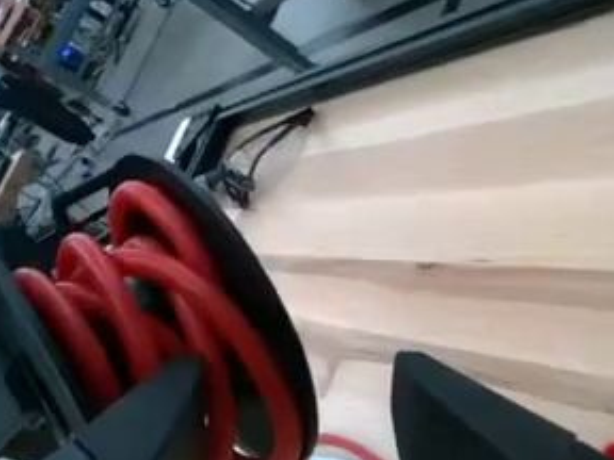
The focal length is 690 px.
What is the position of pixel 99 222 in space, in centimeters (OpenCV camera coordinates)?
(-7.1, -0.3, 23.0)

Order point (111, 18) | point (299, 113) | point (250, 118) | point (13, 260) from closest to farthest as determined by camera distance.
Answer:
point (13, 260)
point (299, 113)
point (250, 118)
point (111, 18)

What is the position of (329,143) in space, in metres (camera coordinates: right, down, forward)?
(0.016, -0.066, 0.539)

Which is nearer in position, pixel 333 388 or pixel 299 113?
pixel 333 388

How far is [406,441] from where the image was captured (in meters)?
0.099

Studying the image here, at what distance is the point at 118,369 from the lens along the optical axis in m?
0.117

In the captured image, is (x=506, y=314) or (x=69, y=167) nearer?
(x=506, y=314)

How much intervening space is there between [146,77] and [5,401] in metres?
4.961

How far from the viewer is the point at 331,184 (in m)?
0.504

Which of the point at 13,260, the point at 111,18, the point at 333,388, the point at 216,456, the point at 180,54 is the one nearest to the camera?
the point at 216,456

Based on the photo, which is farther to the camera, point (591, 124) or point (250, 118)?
point (250, 118)

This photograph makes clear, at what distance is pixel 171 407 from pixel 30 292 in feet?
0.196

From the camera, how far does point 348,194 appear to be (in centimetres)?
47.9

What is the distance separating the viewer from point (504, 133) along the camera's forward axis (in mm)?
382

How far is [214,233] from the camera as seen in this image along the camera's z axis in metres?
0.110

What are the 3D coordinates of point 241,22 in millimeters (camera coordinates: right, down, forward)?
(-199, -618, 2078)

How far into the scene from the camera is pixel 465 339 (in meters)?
0.331

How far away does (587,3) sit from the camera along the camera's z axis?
37.2 centimetres

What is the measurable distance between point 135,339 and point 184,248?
0.055 ft

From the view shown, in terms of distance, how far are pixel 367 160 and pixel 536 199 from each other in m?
0.159

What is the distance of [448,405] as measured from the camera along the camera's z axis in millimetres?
85

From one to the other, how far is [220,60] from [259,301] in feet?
11.956

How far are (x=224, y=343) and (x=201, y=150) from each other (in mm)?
606
